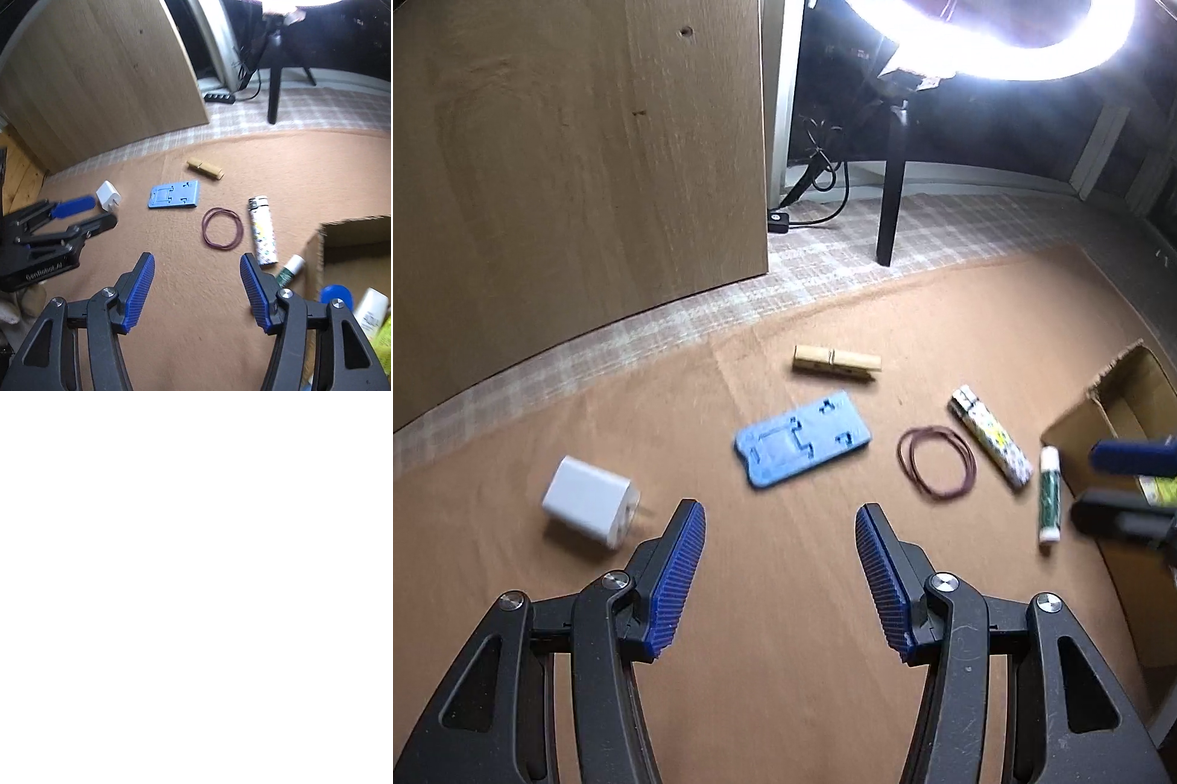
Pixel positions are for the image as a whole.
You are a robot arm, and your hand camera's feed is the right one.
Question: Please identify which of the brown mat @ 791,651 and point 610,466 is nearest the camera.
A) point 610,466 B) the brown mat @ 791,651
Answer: B

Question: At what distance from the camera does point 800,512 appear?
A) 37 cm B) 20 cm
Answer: B

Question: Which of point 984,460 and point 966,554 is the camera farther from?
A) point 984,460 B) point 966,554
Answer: A

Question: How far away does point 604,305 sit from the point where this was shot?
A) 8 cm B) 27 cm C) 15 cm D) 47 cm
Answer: B

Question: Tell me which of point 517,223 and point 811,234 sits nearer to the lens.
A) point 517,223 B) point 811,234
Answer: A

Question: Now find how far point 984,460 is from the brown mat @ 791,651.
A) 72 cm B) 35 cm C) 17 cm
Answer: C

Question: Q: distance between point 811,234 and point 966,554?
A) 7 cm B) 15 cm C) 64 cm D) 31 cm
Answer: D

